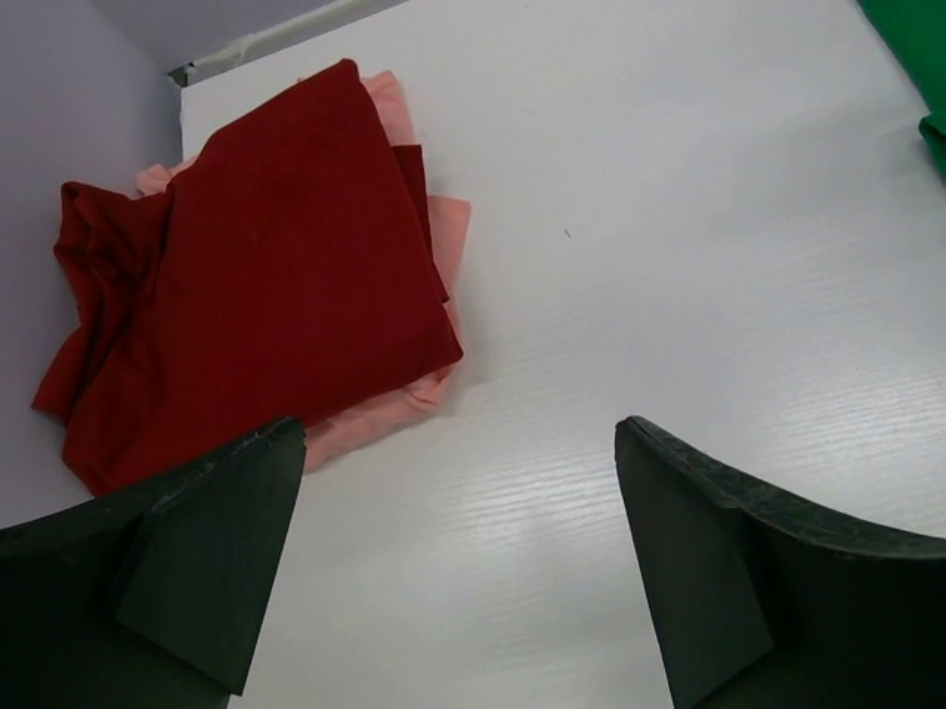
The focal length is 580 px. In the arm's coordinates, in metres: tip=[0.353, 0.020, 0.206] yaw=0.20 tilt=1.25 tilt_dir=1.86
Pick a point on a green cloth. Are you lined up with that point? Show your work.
Green cloth: pixel (911, 25)
Where the gripper would land if lowered straight down: (555, 504)
Gap right in the image ≈ 0.231 m
Gap up in the image ≈ 0.273 m
Image right, in the arm's axes = (cos(yaw), sin(yaw)) = (cos(0.20), sin(0.20)) = (0.980, 0.199)
Image up, in the arm's axes = (-sin(yaw), cos(yaw)) = (-0.199, 0.980)
Move = gap right · image right + gap up · image up = 0.231 · (0.980, 0.199) + 0.273 · (-0.199, 0.980) = (0.172, 0.314) m
Target = tip + move = (0.353, 0.020) + (0.172, 0.314) = (0.525, 0.334) m
Distance to move = √(0.172² + 0.314²) = 0.358 m
Lined up (within 0.02 m)? 0.358 ≥ 0.02, so no
